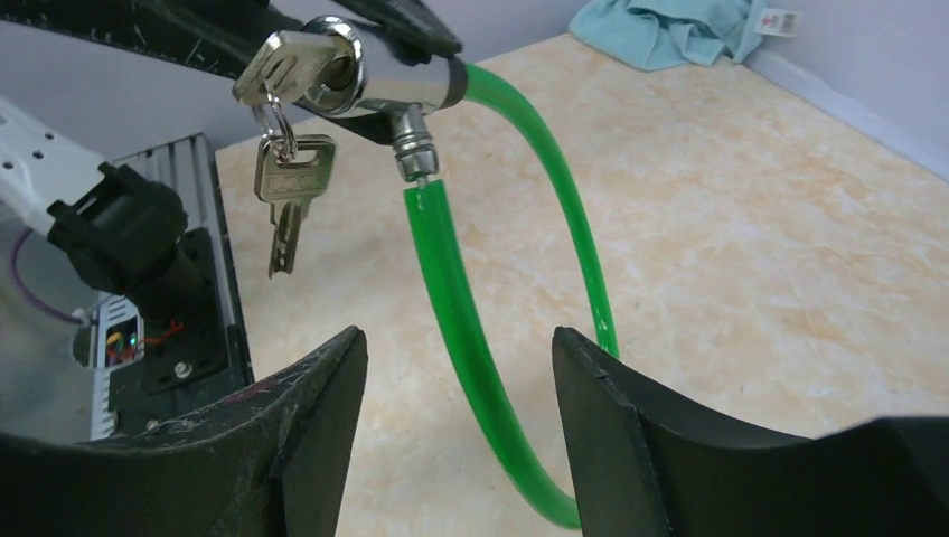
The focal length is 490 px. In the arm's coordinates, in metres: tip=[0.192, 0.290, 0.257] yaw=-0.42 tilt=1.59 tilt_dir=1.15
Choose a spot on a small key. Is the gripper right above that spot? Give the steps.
Small key: at (291, 184)
Spot straight below the gripper: (461, 338)
Offset right in the picture ≈ -0.035 m
Offset up in the picture ≈ 0.006 m
Picture right, in the arm's axes = (cos(yaw), sin(yaw)) = (cos(-0.42), sin(-0.42)) = (0.913, -0.408)
Picture up, in the arm's axes = (-sin(yaw), cos(yaw)) = (0.408, 0.913)
Move = offset right · picture right + offset up · picture up = -0.035 · (0.913, -0.408) + 0.006 · (0.408, 0.913) = (-0.030, 0.020) m
New position = tip + move = (0.192, 0.290) + (-0.030, 0.020) = (0.162, 0.310) m
Length of the move = √((-0.030)² + 0.020²) = 0.036 m
Lined up (within 0.02 m)? 0.036 ≥ 0.02, so no
